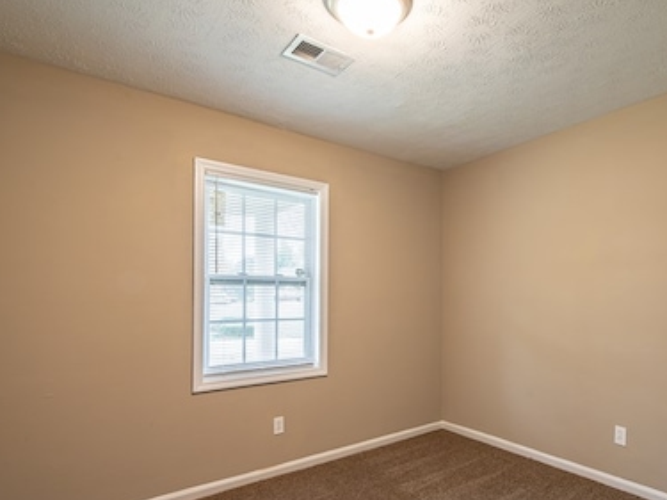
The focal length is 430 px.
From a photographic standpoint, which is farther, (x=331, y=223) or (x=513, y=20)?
(x=331, y=223)

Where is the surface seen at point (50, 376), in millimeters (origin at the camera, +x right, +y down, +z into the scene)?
(-1442, 685, 2516)

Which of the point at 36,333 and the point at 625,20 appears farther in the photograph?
the point at 36,333

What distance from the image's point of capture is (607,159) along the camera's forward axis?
8.80ft

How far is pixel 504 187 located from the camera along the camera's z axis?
3.45m

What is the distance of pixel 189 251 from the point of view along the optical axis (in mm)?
2918

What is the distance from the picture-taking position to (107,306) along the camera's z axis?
2.68 meters

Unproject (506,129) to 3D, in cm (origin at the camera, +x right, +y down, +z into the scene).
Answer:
(129, -88, 307)

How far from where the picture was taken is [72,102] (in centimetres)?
270

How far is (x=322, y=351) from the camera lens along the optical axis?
3.33 m

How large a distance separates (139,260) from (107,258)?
156 millimetres

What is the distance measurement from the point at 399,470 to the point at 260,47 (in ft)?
9.17

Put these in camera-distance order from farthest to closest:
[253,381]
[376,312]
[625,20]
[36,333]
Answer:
1. [376,312]
2. [253,381]
3. [36,333]
4. [625,20]

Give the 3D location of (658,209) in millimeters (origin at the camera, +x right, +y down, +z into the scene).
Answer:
(2013, -256, 2364)

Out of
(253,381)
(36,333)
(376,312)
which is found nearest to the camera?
(36,333)

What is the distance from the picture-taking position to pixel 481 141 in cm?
333

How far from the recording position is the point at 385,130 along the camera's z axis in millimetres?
3253

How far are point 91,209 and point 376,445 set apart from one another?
260 cm

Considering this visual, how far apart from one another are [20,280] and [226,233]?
1.09 metres

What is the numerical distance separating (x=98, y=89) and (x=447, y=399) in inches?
136

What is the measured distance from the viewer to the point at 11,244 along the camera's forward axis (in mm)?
2501

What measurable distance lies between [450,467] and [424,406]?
0.85 metres

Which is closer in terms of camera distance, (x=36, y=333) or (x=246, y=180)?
(x=36, y=333)
